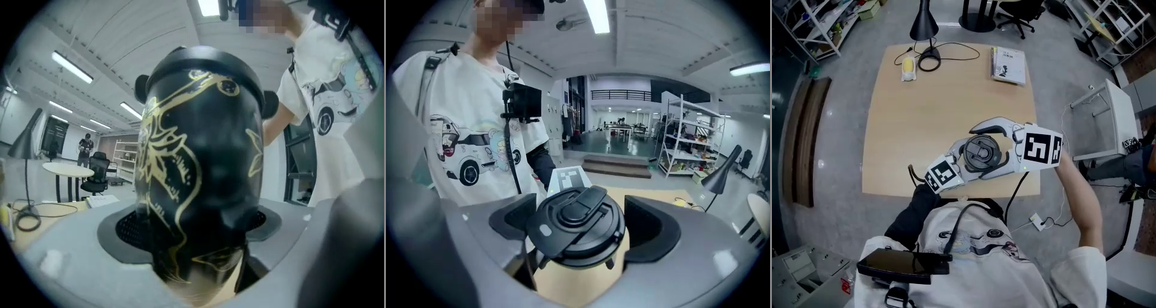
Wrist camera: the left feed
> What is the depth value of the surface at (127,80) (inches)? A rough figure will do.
58 in
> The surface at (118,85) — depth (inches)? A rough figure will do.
54 in
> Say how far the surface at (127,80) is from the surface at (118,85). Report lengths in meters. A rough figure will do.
0.23 m
